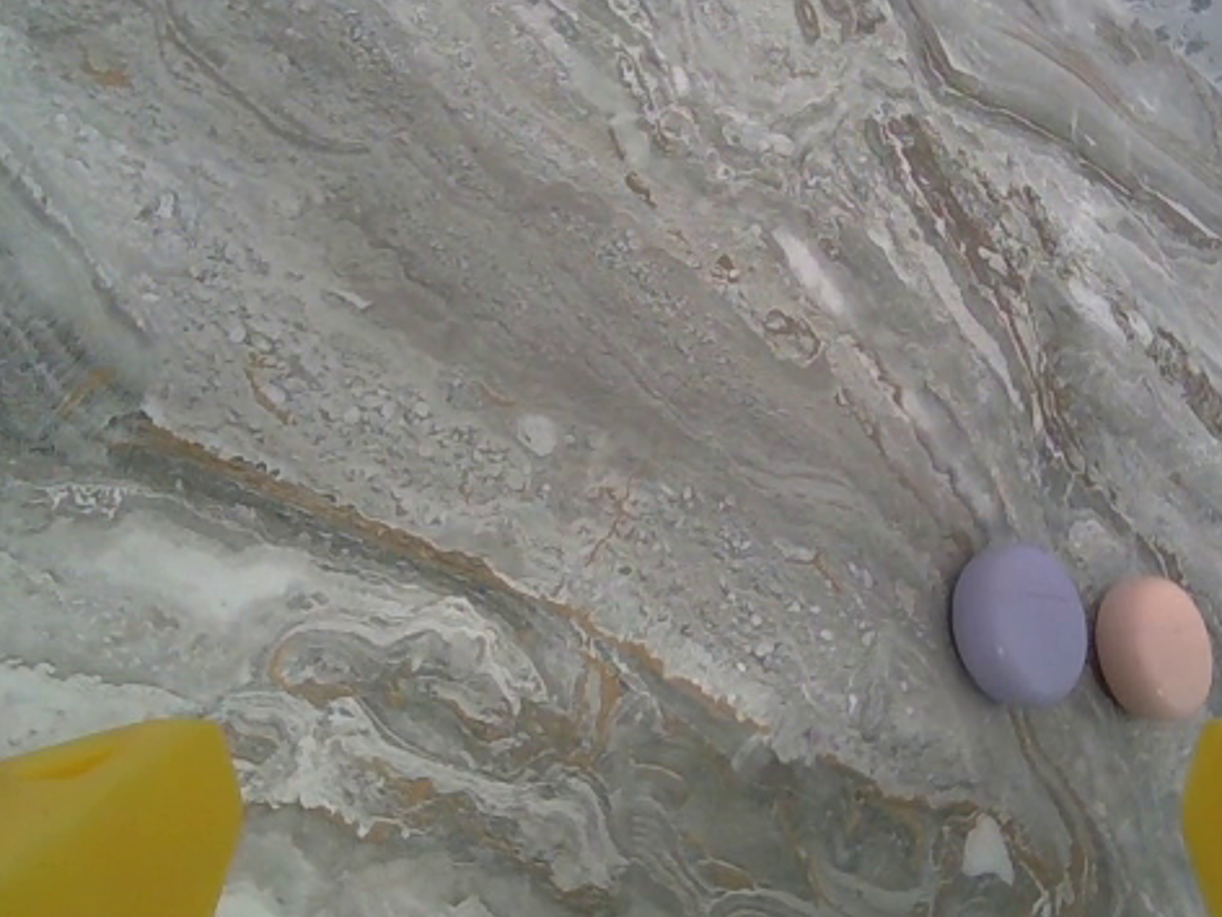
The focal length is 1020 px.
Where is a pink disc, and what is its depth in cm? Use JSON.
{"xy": [1150, 628], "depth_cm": 33.8}
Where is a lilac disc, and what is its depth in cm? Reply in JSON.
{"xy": [1018, 612], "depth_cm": 30.2}
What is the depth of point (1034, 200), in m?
0.410
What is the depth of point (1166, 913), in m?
0.331
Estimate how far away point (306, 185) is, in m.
0.231
